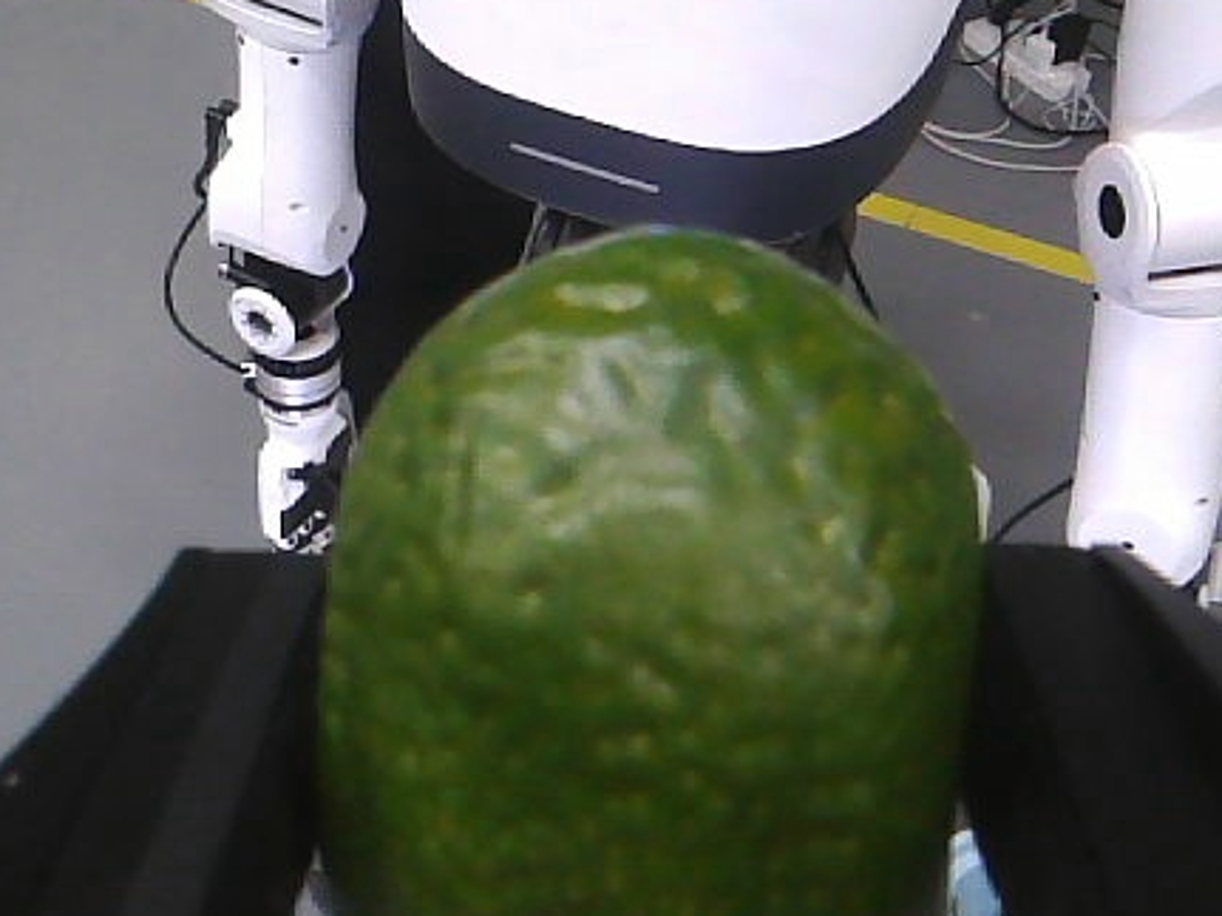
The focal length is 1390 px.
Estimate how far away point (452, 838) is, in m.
0.099
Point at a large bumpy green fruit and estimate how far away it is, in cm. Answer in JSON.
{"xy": [656, 633], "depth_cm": 9.1}
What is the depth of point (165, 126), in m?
2.048
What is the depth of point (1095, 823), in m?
0.082
